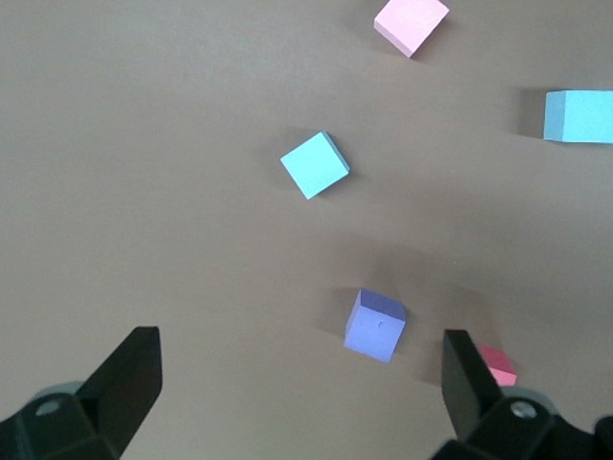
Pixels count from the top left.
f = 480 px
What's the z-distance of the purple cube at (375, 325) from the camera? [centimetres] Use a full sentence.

The purple cube at (375, 325) appears at a camera distance of 59.9 centimetres.

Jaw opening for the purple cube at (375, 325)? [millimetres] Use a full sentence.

A gripper closing on the purple cube at (375, 325) needs an opening of about 66 millimetres.

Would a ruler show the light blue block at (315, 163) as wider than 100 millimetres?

No.

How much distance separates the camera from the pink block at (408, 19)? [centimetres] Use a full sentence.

From the viewpoint of this photo, the pink block at (408, 19) is 55.0 centimetres away.

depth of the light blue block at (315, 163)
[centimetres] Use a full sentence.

The distance between the lens and the light blue block at (315, 163) is 57.7 centimetres.

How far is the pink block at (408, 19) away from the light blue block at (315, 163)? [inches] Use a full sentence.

The vector from the pink block at (408, 19) to the light blue block at (315, 163) has a length of 7.9 inches.

